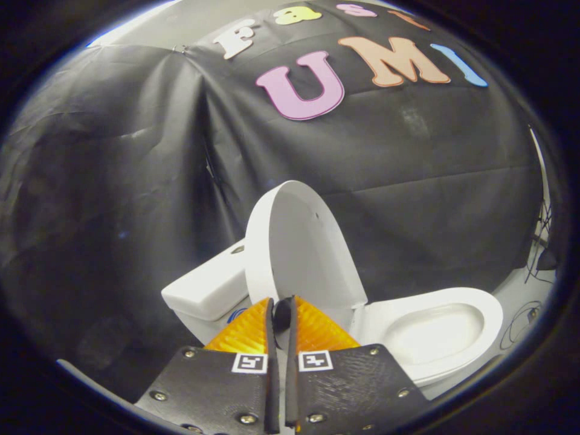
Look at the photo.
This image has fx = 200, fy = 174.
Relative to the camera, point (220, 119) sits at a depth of 0.677 meters.
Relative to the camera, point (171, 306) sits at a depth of 0.209 meters.
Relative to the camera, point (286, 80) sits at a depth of 0.604 meters.
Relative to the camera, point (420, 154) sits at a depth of 0.524 meters.
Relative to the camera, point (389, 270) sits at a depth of 0.670 meters.
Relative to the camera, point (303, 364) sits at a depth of 0.058 meters.
